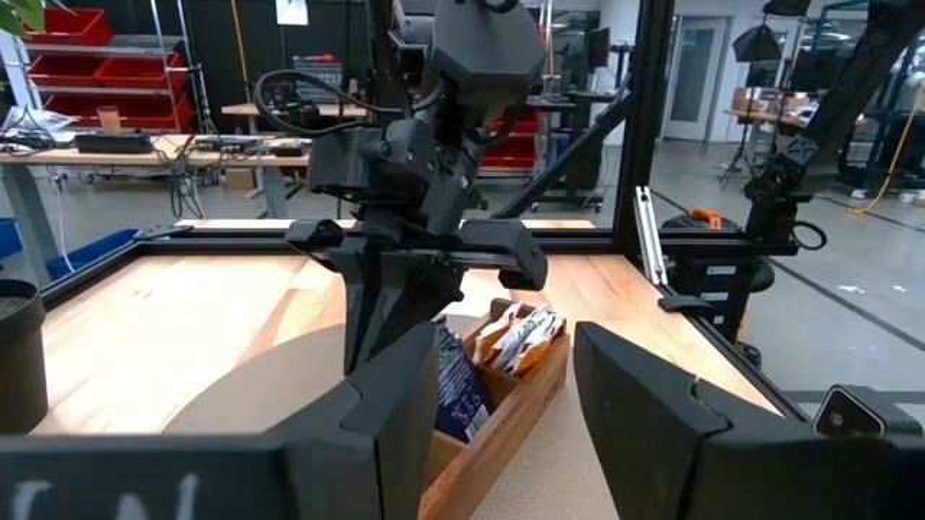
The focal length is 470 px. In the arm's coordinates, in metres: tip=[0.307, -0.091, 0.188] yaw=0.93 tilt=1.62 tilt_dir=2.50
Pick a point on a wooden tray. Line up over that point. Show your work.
Wooden tray: pixel (464, 464)
Going straight down, the gripper lands: below the picture
Error right in the picture ≈ -0.003 m
Error up in the picture ≈ 0.118 m
Picture right, in the arm's axes = (cos(yaw), sin(yaw)) = (cos(0.93), sin(0.93)) = (0.598, 0.802)
Picture up, in the arm's axes = (-sin(yaw), cos(yaw)) = (-0.802, 0.598)
Move = error right · picture right + error up · picture up = -0.003 · (0.598, 0.802) + 0.118 · (-0.802, 0.598) = (-0.096, 0.068) m
New position = tip + move = (0.307, -0.091) + (-0.096, 0.068) = (0.211, -0.023) m
Distance to move = √((-0.096)² + 0.068²) = 0.118 m
Lined up to begin with (within 0.02 m)? 0.118 ≥ 0.02, so no
